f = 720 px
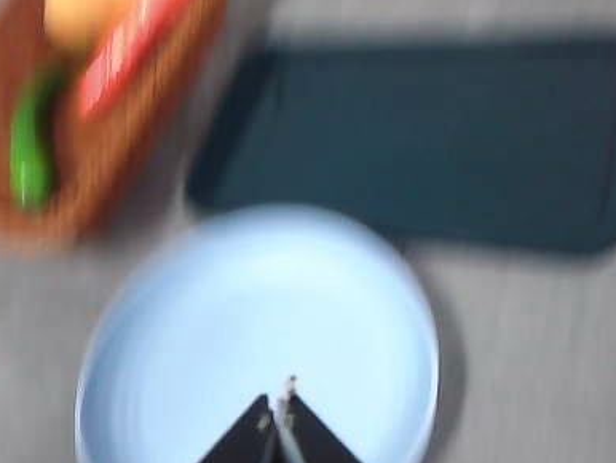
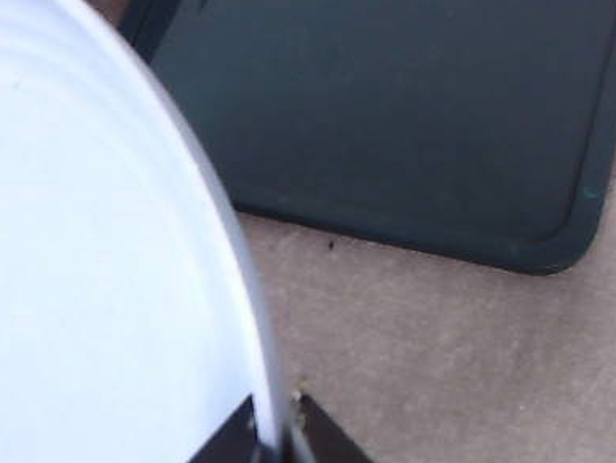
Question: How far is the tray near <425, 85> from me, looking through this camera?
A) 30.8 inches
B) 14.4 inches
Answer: B

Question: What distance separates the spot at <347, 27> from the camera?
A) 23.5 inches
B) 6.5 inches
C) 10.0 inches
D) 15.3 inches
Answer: D

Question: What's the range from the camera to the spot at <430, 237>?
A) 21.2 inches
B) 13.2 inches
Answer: B

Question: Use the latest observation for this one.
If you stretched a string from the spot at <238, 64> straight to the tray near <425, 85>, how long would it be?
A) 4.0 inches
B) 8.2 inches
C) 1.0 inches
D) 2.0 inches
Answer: A

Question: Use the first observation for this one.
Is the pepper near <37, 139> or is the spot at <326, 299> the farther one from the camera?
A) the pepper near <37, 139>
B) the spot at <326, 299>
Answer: A

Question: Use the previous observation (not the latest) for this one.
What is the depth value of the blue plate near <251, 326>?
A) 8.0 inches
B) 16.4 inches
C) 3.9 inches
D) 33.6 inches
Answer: B

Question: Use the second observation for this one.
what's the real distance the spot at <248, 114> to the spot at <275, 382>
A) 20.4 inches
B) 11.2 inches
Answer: B

